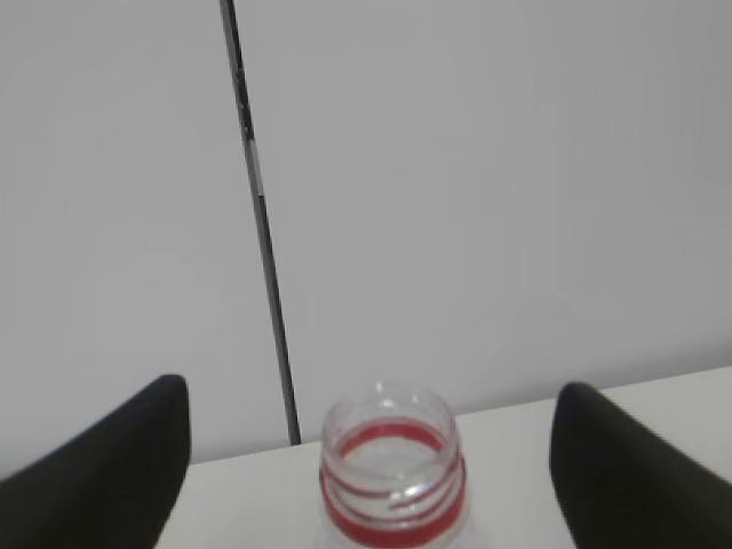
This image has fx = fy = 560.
Estimate the camera's range to pixel 687,36. (Unit: centimetres) Format: JSON
=> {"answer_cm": 38.7}
Judging from the image, how far is pixel 452,363 from pixel 708,525? (Unit: centimetres) Format: JSON
=> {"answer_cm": 38.5}
Tell me the distance from the viewpoint to pixel 22,321. (Unit: centimetres) Format: JSON
=> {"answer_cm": 37.8}
If I'm looking through this camera, how far away is pixel 512,329? (Unit: centimetres) Format: JSON
=> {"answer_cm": 45.2}
Please estimate how far pixel 48,378 lies from pixel 22,321. (Unit: centimetres) Format: JSON
=> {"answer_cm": 4.6}
Distance between pixel 161,228 and pixel 512,329 please
(Unit: centimetres) Format: JSON
=> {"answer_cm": 27.6}
what depth is pixel 161,228 at
(Unit: centimetres) Format: JSON
=> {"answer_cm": 37.0}
At what distance from the camera does pixel 708,525 appear? (Unit: centimetres) Format: JSON
=> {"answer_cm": 7.1}
